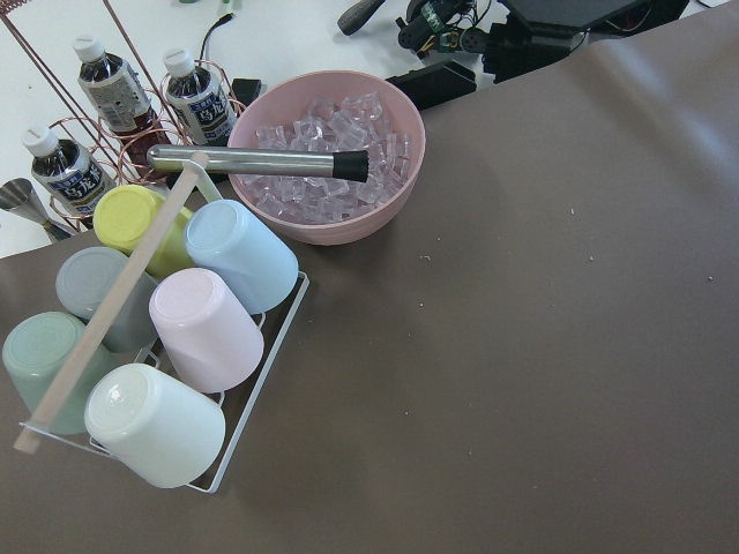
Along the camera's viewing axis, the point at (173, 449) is 37.1cm out.
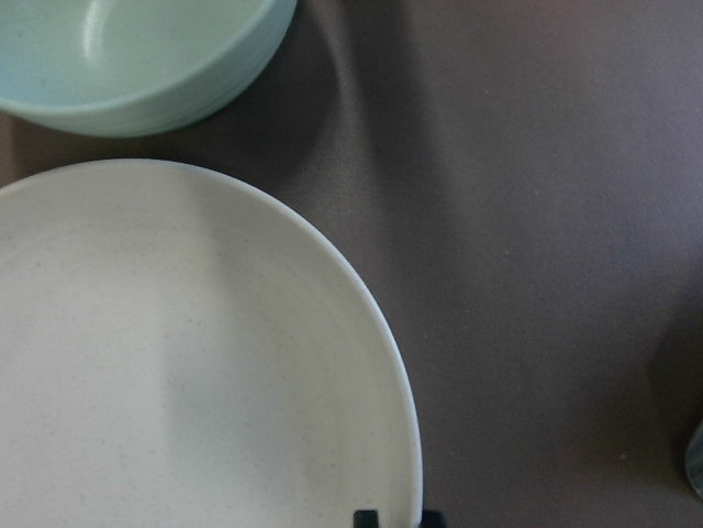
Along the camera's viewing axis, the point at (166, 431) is 18.3cm out.
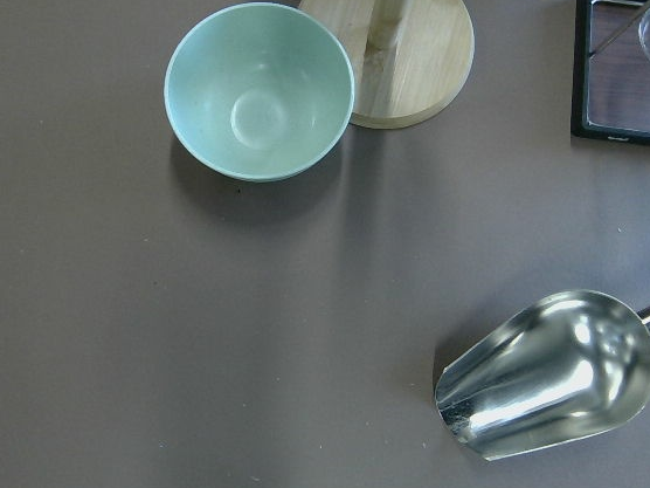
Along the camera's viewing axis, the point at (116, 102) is 43.2cm out.
